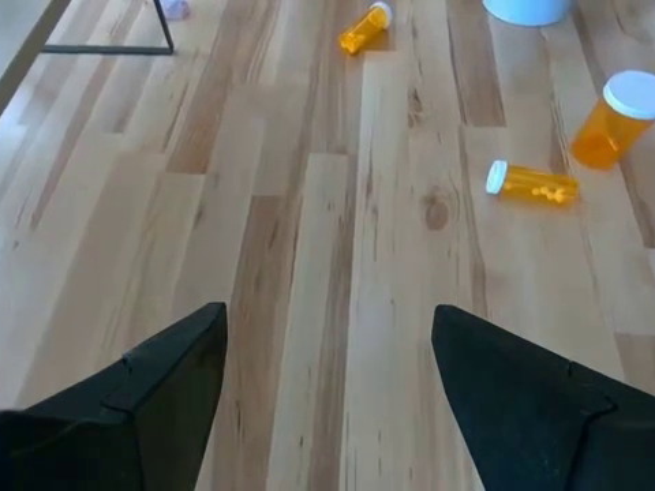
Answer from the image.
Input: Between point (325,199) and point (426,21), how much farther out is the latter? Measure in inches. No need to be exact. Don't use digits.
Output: Five inches
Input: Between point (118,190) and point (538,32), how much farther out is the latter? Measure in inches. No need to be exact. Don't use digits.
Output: Four inches
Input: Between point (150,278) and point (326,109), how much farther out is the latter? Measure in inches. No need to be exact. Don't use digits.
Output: Four inches
